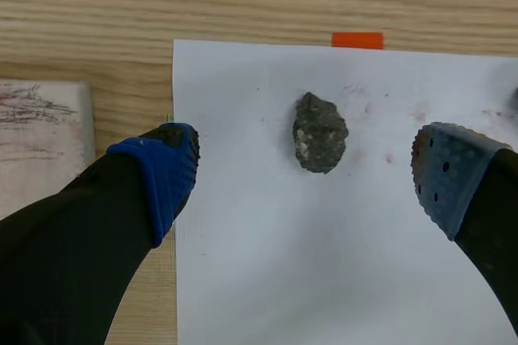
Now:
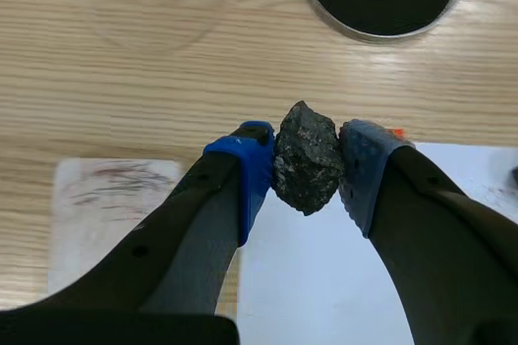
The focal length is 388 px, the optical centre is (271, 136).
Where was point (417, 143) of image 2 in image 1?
[401, 53]
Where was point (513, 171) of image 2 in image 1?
out of view
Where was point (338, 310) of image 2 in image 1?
[291, 247]
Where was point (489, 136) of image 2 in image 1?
[495, 41]
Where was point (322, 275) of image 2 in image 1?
[273, 212]
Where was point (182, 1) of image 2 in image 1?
out of view
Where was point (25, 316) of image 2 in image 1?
on the gripper
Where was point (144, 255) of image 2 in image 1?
on the gripper
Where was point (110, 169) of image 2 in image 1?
out of view
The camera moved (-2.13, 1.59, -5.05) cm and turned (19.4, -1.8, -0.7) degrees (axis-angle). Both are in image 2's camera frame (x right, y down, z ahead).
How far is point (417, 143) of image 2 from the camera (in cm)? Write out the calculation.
Same point in image 1: (401, 53)
Lens distortion: small
Without the rotation = (401, 53) rotated by (-19.4, 1.8, 0.7) degrees = (413, 187)
Disparity in y = 187 - 143 = 44 px
Pixels from centre = 187 - 136 = 51 px
Depth = (focal length * move down - pixels from centre * move ahead) / disparity = (388 * 1.59 - 51 * (-5.05)) / 44 = (616.92 - (-257.55)) / 44 = 874.47 / 44 = 19.9 cm
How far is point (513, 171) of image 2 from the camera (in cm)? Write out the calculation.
Same point in image 1: out of view, so can't triangulate
Estimated depth: about 20.1 cm
